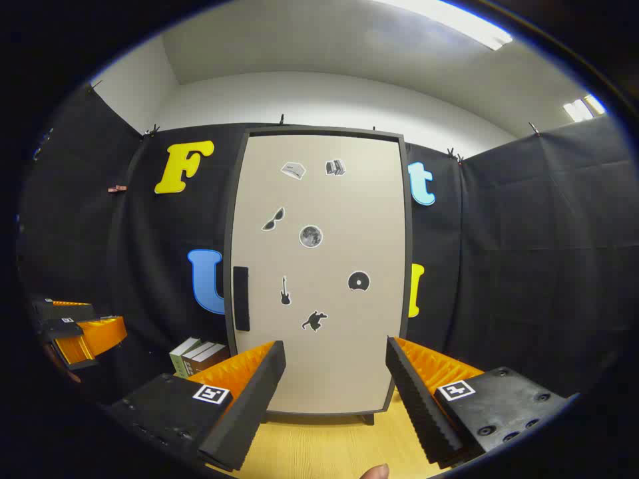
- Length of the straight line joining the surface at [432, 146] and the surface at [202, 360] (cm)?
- 179 cm.
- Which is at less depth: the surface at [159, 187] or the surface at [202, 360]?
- The surface at [202, 360].
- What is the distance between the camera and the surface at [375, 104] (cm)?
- 119 cm.
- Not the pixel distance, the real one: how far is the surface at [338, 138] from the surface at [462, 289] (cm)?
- 105 cm.
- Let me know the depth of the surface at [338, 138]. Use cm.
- 43 cm.
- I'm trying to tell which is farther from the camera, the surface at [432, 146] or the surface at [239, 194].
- The surface at [432, 146].
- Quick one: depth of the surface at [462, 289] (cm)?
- 93 cm.
